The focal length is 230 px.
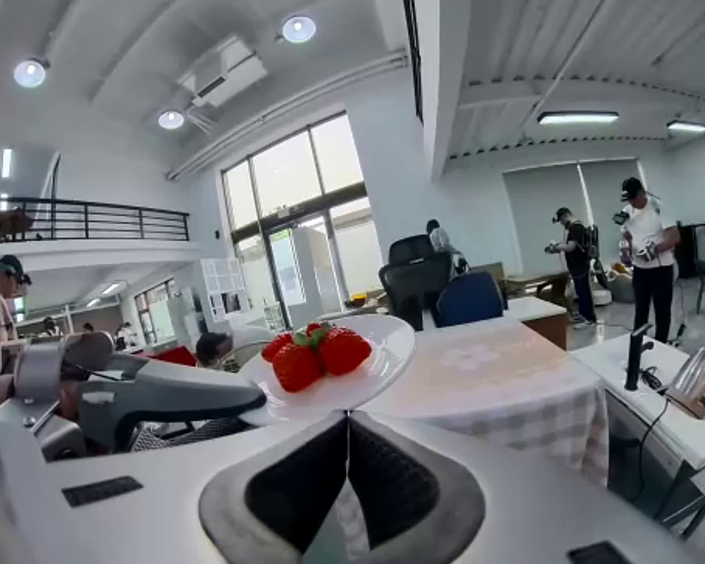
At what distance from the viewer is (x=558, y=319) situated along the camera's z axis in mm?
1307

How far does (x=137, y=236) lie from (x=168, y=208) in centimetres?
115.5

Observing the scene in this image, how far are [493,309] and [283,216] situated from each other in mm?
4558

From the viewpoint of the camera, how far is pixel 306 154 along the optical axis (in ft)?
15.479

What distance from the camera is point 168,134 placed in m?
4.465

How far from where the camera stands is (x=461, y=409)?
1.347ft

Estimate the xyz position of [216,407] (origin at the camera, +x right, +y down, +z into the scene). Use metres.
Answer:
(-0.075, 0.069, 0.108)

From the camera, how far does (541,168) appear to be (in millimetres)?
3373

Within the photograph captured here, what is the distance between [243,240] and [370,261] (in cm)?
301.1

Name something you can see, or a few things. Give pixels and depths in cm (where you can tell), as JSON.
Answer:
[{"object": "plate", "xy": [390, 347]}, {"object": "table", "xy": [499, 365], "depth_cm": 54.3}]

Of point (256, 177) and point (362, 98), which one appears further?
point (256, 177)

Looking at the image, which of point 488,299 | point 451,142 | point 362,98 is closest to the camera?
point 488,299

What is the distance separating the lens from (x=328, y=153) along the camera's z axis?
464.8 cm

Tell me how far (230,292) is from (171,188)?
3509mm

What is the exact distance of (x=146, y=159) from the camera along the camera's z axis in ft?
13.685

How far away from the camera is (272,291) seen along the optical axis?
5.019m

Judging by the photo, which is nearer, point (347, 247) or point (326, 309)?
point (326, 309)

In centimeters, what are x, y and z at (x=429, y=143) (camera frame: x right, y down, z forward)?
(108.6, -196.3, 300.3)
